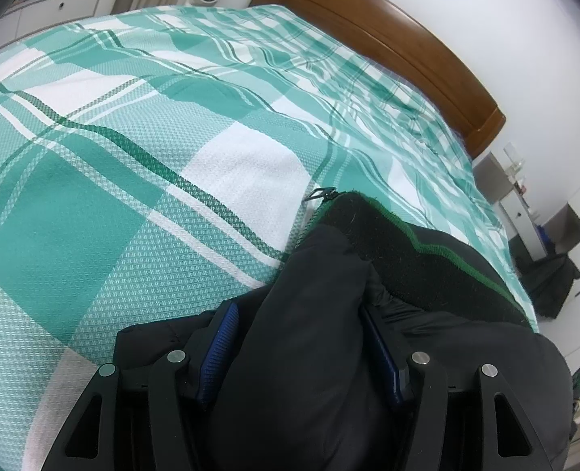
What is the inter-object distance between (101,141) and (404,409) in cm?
18.2

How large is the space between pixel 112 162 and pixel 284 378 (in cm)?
12.9

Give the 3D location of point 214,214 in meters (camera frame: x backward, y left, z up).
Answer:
(-0.122, 0.038, 0.011)

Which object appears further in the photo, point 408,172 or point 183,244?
point 408,172

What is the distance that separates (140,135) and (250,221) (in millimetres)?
86

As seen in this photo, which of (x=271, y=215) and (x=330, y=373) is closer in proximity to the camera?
(x=330, y=373)

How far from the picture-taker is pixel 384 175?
12.08 inches

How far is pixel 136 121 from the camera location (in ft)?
0.407

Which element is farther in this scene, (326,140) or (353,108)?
(353,108)

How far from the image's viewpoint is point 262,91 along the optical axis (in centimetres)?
26.8

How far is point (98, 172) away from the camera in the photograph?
0.095 metres

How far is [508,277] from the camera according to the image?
51.8 centimetres

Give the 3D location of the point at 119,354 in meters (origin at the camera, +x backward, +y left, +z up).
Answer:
(-0.066, 0.061, -0.041)

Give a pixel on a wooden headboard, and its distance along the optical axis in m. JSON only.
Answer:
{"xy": [398, 55], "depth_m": 1.121}

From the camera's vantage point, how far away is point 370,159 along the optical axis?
29.4 cm

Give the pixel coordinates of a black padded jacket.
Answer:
[439,342]

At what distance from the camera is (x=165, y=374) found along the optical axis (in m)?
0.062

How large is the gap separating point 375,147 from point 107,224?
1.234ft

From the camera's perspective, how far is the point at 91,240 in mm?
79
